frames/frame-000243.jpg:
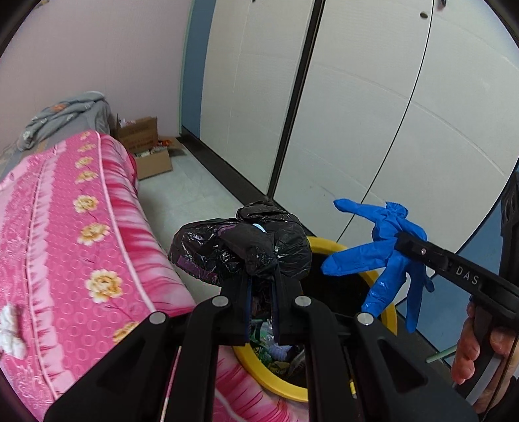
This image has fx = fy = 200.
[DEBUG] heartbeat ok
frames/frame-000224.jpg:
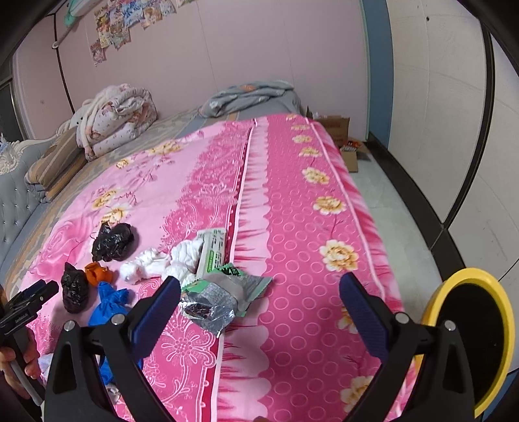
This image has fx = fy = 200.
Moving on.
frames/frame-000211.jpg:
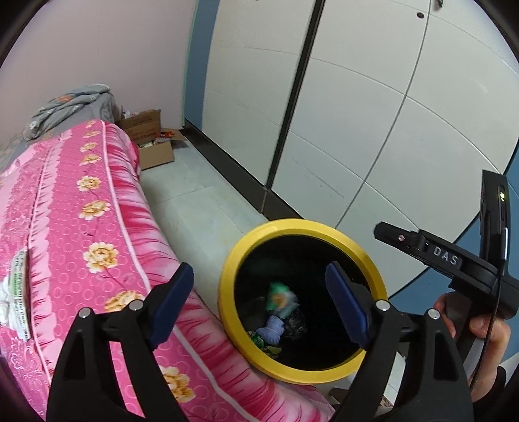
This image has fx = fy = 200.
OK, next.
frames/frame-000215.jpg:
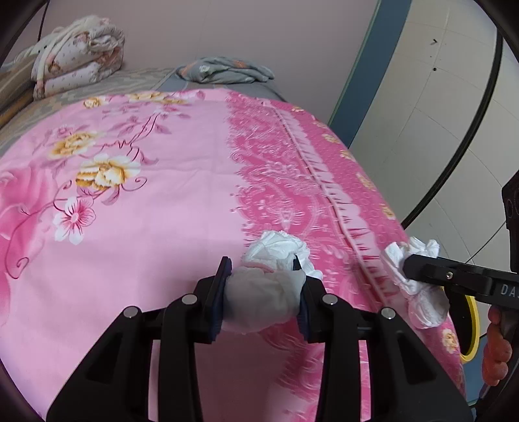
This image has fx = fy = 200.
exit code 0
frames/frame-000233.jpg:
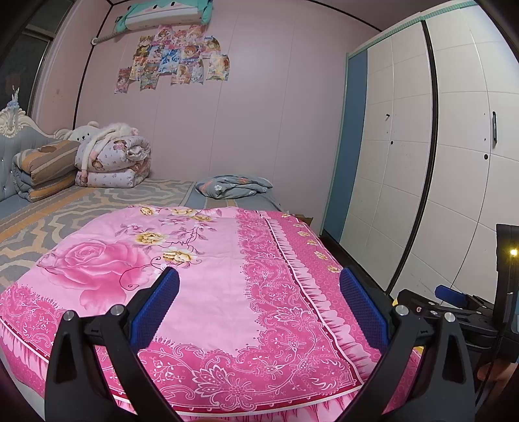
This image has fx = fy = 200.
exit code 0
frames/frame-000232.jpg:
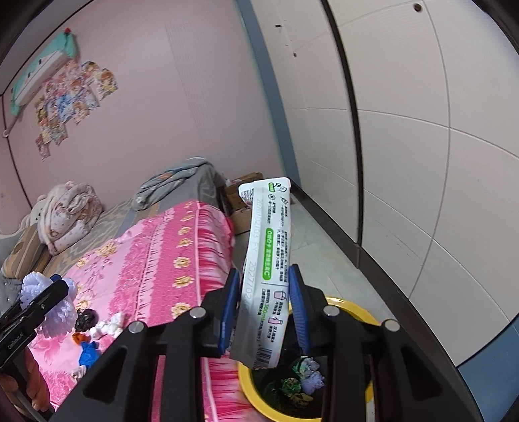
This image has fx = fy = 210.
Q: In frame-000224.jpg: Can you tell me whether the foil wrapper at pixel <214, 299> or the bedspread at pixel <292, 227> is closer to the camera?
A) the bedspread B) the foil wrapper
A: B
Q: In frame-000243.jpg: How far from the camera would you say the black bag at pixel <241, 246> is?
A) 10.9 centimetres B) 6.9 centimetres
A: A
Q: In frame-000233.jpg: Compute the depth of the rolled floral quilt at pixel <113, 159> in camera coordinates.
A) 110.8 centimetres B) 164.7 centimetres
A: A
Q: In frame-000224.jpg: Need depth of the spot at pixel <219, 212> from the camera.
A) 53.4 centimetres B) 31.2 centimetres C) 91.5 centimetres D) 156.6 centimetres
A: B
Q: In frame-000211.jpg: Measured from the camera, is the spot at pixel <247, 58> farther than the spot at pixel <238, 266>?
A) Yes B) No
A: A
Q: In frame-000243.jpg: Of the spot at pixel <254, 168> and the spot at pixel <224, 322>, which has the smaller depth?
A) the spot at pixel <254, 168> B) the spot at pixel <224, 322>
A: B
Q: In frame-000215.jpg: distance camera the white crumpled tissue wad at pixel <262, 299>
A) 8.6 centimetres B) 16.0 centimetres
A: A
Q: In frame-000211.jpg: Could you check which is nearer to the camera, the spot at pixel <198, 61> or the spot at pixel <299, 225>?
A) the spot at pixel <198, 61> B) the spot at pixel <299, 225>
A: B
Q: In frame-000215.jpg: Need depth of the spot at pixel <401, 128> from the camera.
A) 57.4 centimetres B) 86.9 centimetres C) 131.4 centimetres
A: B
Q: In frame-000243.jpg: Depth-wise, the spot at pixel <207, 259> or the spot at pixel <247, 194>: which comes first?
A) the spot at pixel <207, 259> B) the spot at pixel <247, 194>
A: A
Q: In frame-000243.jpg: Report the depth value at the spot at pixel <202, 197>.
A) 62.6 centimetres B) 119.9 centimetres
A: B
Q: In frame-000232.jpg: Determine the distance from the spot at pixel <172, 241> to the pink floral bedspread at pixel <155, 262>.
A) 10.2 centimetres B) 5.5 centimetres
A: A
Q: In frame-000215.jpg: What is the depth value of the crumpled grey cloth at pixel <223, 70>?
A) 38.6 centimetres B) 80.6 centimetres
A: B
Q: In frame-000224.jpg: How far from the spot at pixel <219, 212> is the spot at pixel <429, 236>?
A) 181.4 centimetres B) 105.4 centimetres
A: B
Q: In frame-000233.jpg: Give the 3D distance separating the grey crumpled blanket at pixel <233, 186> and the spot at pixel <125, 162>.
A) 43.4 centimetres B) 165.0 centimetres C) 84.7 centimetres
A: C
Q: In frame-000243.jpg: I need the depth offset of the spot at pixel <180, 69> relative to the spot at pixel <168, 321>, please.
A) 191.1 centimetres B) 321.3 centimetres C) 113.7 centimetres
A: C
